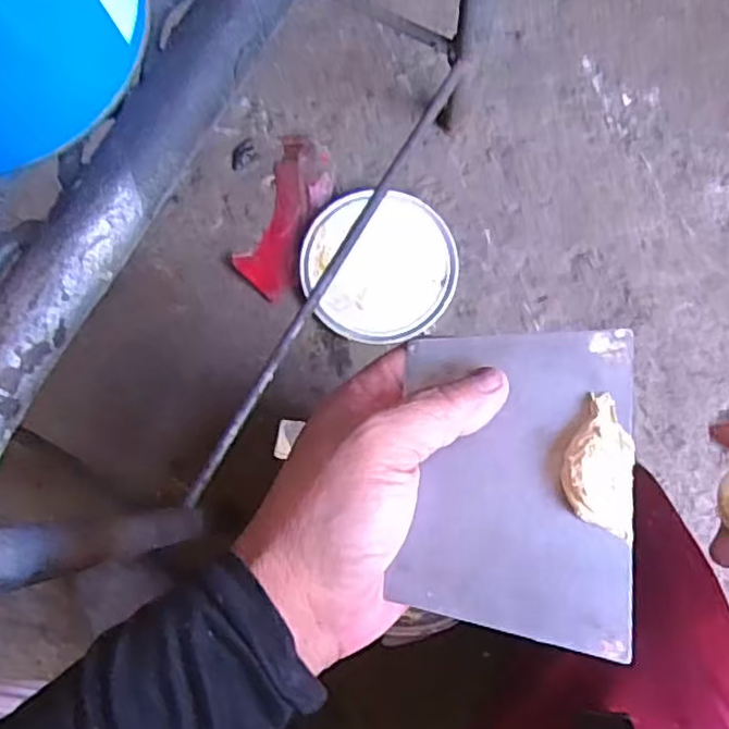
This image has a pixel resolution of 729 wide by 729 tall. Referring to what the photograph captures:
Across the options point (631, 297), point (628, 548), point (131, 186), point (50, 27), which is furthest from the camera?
point (631, 297)

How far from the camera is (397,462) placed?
24.3 centimetres

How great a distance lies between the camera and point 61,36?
0.672 ft

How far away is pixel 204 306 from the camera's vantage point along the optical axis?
72.6cm

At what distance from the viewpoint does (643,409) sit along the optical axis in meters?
0.681

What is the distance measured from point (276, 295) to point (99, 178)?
495 millimetres

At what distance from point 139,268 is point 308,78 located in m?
0.268

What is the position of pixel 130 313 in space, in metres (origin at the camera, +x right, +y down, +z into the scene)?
(-0.239, -0.051, 0.726)

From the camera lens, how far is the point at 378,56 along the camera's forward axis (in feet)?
2.502

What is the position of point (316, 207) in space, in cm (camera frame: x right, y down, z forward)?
(-4.9, -16.0, 72.7)

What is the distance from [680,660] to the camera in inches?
17.41

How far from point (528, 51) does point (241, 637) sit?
0.708 meters

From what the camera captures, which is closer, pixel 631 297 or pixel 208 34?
pixel 208 34

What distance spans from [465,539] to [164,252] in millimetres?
552

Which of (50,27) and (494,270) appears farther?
(494,270)

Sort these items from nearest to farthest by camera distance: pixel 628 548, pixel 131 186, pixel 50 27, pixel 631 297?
1. pixel 50 27
2. pixel 131 186
3. pixel 628 548
4. pixel 631 297

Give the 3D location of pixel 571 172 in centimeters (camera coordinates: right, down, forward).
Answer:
(21.2, -19.7, 73.0)

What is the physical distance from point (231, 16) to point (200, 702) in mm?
221

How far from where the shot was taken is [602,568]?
0.847 feet

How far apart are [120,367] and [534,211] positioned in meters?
0.448

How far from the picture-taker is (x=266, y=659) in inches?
9.17

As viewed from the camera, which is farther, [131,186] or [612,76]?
[612,76]

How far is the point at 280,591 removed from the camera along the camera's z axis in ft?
0.772
